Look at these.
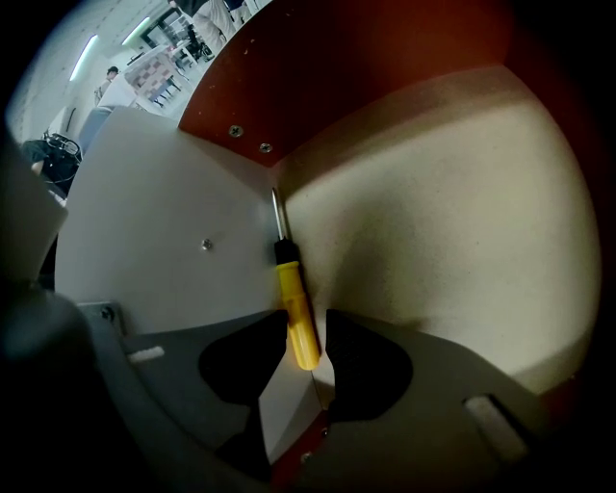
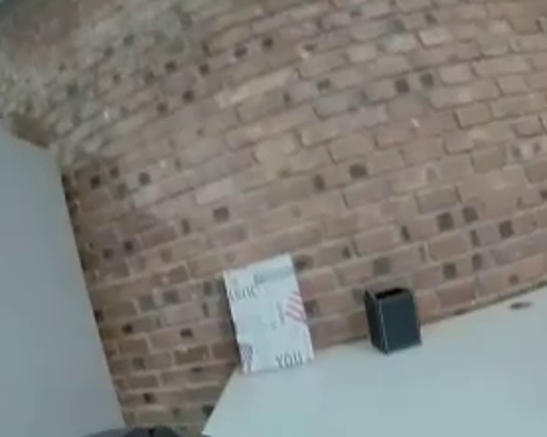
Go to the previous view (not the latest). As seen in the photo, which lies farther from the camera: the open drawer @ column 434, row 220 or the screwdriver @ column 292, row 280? screwdriver
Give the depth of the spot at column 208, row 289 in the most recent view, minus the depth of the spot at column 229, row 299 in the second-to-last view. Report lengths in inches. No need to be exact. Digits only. 27
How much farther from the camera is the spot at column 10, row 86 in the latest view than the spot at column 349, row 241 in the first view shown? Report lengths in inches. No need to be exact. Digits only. 31
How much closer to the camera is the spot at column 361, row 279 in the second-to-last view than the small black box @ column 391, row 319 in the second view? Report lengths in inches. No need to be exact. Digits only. 21
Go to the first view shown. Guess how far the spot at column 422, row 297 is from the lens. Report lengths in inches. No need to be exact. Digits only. 3
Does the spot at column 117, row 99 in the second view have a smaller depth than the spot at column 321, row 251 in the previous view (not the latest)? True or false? False
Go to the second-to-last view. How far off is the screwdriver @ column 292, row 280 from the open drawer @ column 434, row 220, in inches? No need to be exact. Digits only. 4
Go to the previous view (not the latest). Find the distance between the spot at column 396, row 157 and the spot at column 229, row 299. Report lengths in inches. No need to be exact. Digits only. 5
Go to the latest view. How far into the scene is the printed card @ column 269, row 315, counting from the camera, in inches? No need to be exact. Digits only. 27
